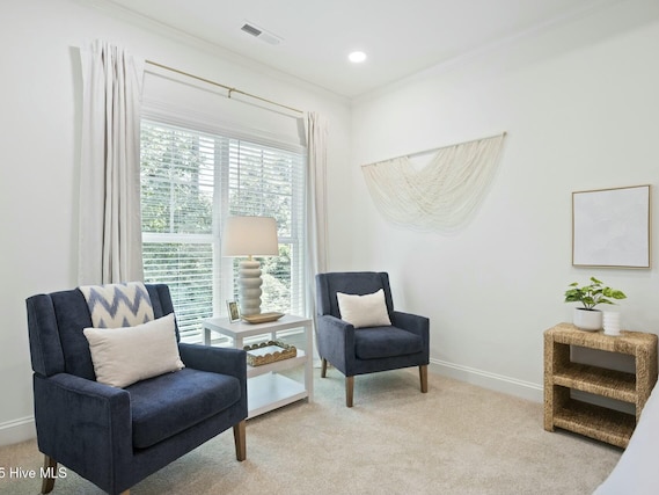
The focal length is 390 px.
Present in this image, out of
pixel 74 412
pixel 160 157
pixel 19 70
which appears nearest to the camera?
pixel 74 412

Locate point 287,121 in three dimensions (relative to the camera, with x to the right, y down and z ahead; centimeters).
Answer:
(-40, -121, 371)

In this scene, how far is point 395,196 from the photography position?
12.4 feet

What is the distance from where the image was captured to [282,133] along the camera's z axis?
366 centimetres

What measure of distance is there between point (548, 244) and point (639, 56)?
128 cm

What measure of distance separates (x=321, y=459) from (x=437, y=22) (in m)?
2.97

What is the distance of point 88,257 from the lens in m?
2.43

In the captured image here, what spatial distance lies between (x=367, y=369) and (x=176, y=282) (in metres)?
1.59

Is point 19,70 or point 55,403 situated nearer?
point 55,403

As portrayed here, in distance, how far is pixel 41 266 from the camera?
235 centimetres

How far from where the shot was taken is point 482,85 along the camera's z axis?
10.4ft

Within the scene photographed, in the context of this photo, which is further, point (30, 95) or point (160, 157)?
point (160, 157)

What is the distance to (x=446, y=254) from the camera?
133 inches

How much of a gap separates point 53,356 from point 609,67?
11.7 ft

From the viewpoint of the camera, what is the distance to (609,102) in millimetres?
2515

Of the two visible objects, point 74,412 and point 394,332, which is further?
point 394,332

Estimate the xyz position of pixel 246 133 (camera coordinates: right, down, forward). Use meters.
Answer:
(-0.73, -0.99, 3.39)

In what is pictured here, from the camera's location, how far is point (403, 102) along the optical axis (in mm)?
3737

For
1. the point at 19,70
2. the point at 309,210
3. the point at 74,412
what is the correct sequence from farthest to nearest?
the point at 309,210
the point at 19,70
the point at 74,412

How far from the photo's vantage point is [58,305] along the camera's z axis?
187 cm

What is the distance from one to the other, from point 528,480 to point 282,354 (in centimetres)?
160

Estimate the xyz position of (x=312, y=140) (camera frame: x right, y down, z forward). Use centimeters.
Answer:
(-17, -103, 377)

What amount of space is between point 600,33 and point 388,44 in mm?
1450
